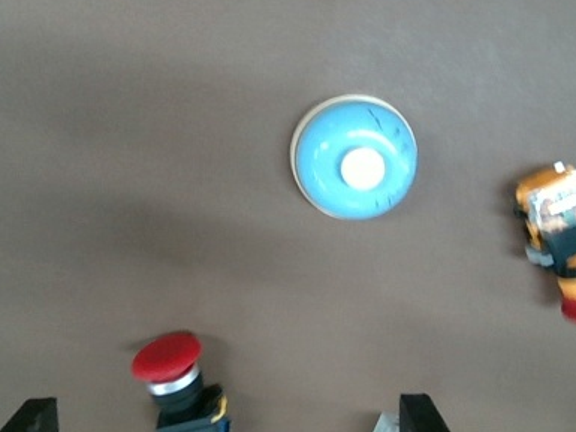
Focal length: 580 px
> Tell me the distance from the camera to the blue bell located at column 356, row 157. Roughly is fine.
about 267 mm
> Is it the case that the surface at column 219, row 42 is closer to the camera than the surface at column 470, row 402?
yes
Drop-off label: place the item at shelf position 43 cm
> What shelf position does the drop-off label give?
43 cm
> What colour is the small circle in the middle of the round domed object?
The small circle in the middle is white.
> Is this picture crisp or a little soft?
A little soft and grainy
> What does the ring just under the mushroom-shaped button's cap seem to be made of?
It seems to be made of shiny metal.
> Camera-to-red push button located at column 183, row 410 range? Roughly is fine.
about 311 mm
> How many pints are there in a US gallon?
There are 8 pints in a US gallon.
